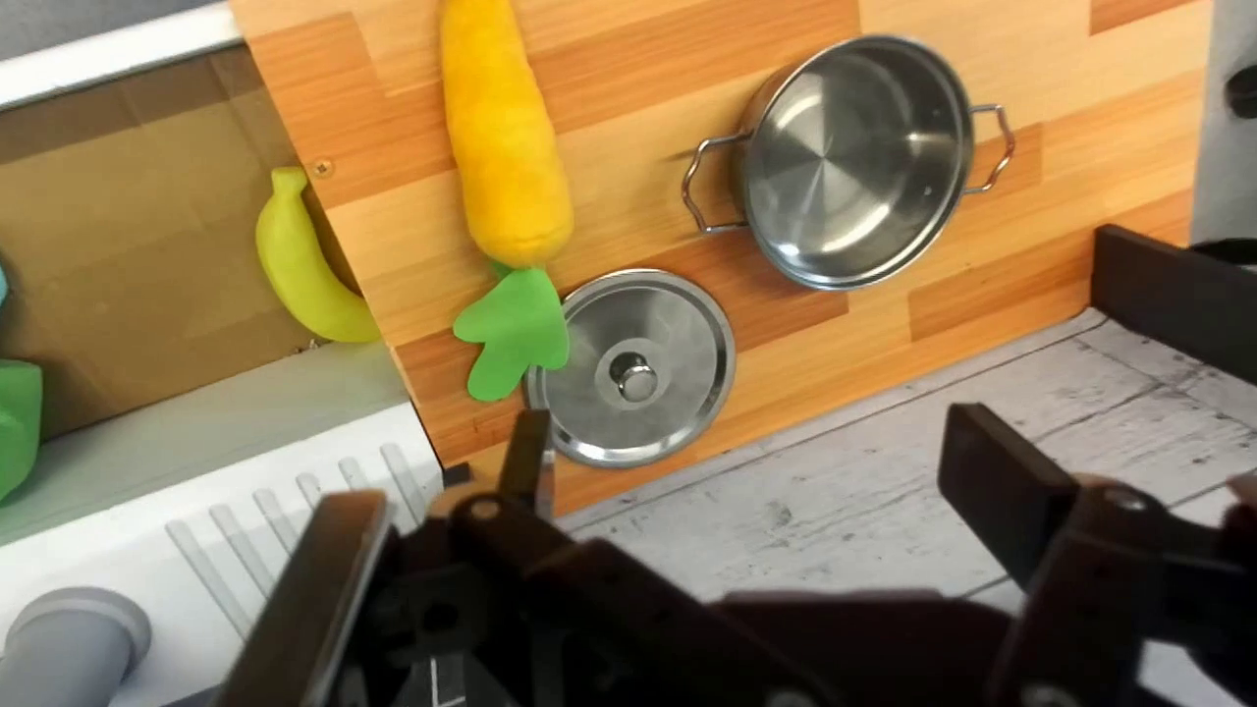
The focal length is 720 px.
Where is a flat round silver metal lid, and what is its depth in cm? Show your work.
Pixel: (642, 345)
Edges: (616, 468), (666, 272)
Apparent size = √((666 − 616)² + (468 − 272)²) = 202 px
True size ≈ 9.4 cm
Depth = focal length × true size / apparent size = 720 × 9.4 / 202 = 33.5 cm
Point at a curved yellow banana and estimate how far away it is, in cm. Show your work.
Pixel: (313, 271)
Edges: (271, 195), (341, 342)
Apparent size = √((341 − 271)² + (342 − 195)²) = 163 px
True size ≈ 7.7 cm
Depth = focal length × true size / apparent size = 720 × 7.7 / 163 = 34.0 cm
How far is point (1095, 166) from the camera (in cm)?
35.0
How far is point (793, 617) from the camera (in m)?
0.091
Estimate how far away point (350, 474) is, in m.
0.311
